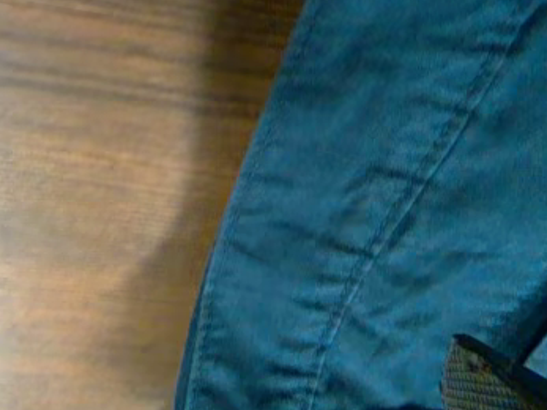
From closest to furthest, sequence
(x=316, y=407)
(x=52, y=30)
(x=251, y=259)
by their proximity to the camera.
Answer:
(x=52, y=30)
(x=251, y=259)
(x=316, y=407)

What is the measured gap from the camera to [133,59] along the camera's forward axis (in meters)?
0.116

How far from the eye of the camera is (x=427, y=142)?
118 millimetres

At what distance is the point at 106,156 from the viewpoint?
0.425 ft

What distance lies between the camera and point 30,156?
12.5cm

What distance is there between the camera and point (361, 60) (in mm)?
107

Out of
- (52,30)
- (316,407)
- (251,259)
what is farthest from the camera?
(316,407)

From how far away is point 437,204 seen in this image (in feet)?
0.420

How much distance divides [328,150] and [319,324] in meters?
0.057

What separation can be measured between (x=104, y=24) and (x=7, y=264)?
3.08 inches

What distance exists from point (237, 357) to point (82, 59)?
0.095 metres

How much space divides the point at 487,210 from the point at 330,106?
4.9 cm

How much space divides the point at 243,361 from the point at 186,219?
0.153 feet

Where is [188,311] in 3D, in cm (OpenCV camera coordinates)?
(-2.8, 3.5, 16.7)

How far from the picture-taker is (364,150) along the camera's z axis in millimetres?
119

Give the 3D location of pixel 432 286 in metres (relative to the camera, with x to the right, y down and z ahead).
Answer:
(0.043, 0.022, 0.146)

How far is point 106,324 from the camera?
0.539 ft

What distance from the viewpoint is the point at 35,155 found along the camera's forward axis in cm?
12.5

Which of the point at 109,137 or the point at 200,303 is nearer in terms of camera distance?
the point at 109,137

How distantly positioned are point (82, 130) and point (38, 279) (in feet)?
0.176

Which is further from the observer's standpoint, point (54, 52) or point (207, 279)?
point (207, 279)

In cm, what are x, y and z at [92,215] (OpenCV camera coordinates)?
(-5.1, 0.3, 13.9)

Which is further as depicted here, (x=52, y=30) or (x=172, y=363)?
(x=172, y=363)
